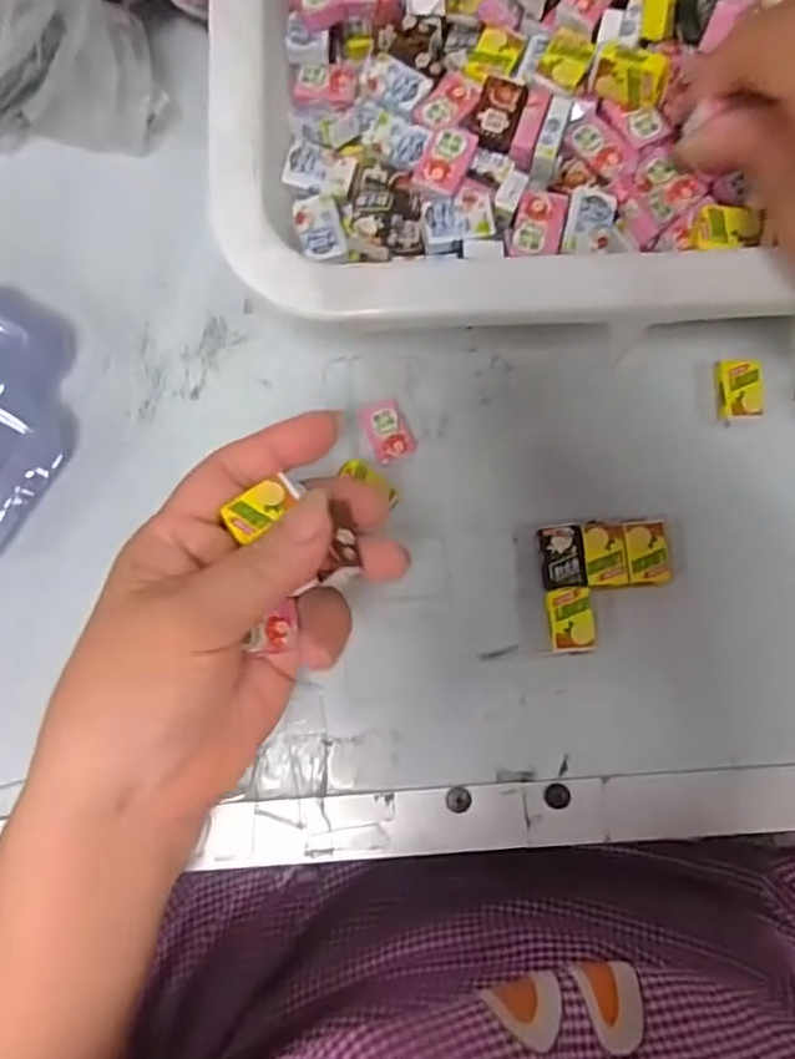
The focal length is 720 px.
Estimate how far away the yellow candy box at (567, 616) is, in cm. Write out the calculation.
Edge pixels: (570, 587), (570, 653)
Real span ≈ 2.7 cm
Span in pixels = 653 - 587 = 66 px
Distance = focal length · real span / span in pixels = 720 · 2.7 / 66 = 29.5 cm
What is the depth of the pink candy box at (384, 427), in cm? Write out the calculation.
Edge pixels: (373, 403), (396, 461)
Real span ≈ 2.6 cm
Span in pixels = √((396 - 373)² + (461 - 403)²) = 62 px
Distance = focal length · real span / span in pixels = 720 · 2.6 / 62 = 30.2 cm
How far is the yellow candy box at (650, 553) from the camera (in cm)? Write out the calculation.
Edge pixels: (647, 521), (647, 585)
Real span ≈ 2.6 cm
Span in pixels = 585 - 521 = 64 px
Distance = focal length · real span / span in pixels = 720 · 2.6 / 64 = 29.2 cm
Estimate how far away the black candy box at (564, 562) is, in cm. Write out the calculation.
Edge pixels: (557, 525), (564, 588)
Real span ≈ 2.6 cm
Span in pixels = √((564 - 557)² + (588 - 525)²) = 63 px
Distance = focal length · real span / span in pixels = 720 · 2.6 / 63 = 29.7 cm
